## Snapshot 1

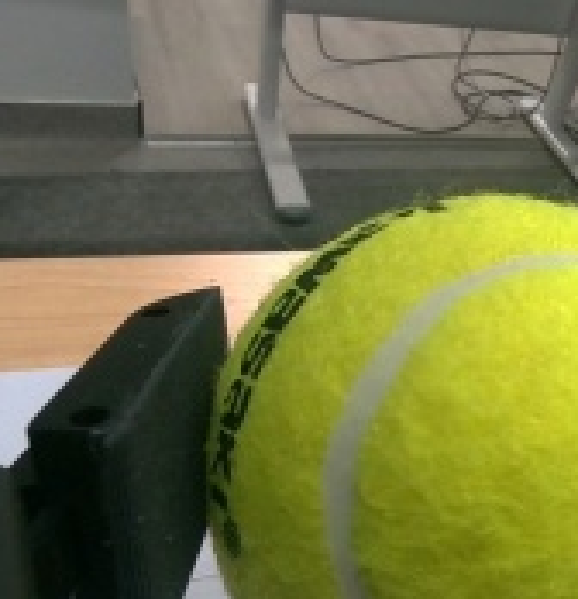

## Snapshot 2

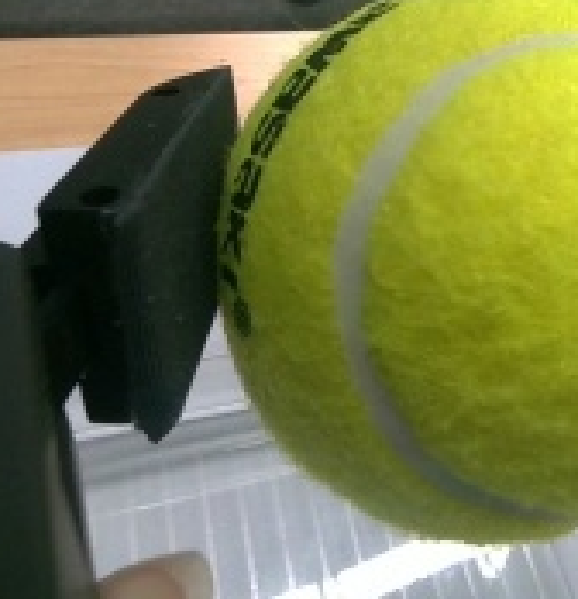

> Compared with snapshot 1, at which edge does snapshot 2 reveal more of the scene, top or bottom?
Bottom
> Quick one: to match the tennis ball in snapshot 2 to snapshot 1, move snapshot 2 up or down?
Down
